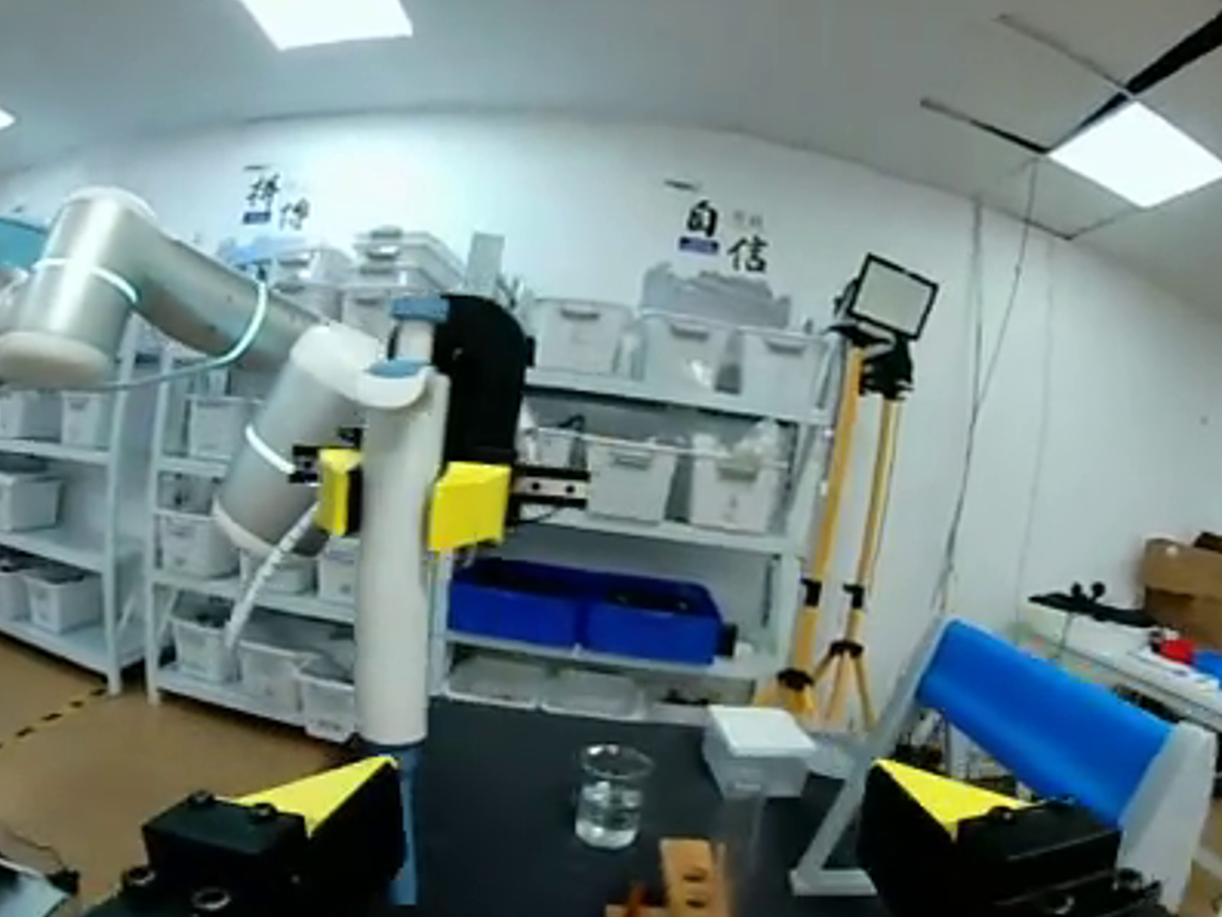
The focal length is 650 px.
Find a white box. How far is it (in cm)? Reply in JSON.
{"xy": [629, 469], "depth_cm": 189.4}
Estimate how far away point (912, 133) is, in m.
2.06
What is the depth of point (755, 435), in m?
1.82
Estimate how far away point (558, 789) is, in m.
0.67
